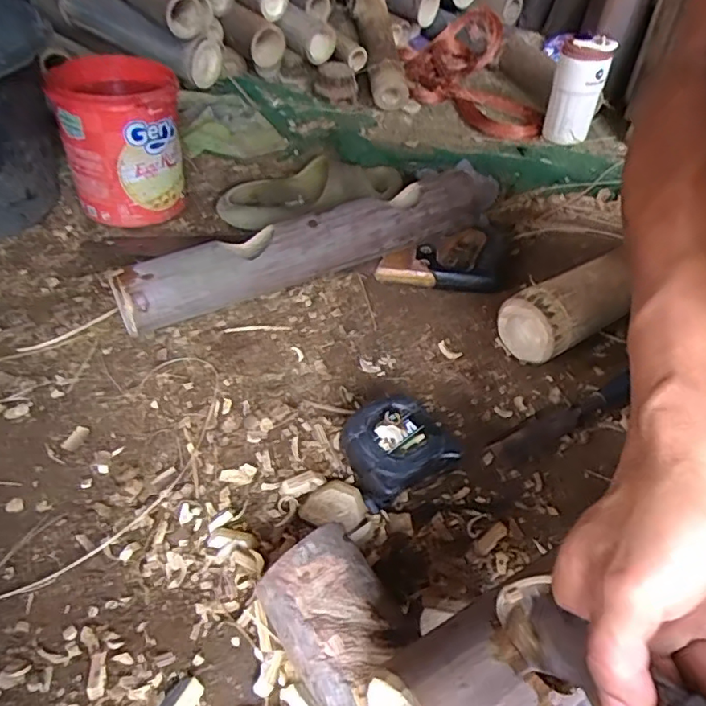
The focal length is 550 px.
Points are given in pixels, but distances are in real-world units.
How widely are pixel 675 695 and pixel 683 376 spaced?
12.0cm

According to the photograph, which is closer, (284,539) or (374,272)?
(284,539)

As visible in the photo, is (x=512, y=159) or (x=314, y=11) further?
(x=314, y=11)

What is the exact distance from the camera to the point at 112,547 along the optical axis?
1.351 feet

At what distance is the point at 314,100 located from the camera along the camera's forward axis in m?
0.984

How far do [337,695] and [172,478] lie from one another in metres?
0.221

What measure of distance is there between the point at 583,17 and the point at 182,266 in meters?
1.229

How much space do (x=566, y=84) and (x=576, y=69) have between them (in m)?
0.026

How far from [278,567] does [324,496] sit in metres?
0.091

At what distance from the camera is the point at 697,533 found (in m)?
0.198

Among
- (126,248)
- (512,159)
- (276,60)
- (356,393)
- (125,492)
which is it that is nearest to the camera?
(125,492)

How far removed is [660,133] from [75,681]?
47.8cm

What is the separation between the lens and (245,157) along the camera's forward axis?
827mm

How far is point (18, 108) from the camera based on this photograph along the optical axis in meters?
0.569

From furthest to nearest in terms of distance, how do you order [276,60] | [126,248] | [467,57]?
[467,57]
[276,60]
[126,248]

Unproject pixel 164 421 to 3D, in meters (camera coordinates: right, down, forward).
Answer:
(-0.171, 0.062, 0.498)

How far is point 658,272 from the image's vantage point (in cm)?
26.5

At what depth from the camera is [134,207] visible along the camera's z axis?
0.660 meters

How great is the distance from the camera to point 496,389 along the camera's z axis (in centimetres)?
55.5

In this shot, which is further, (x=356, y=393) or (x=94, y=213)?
(x=94, y=213)

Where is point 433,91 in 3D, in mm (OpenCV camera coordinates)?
(154, -502, 1060)

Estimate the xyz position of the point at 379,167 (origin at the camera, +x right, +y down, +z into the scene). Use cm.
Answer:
(3.9, -26.6, 79.0)

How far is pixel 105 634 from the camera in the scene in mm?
370
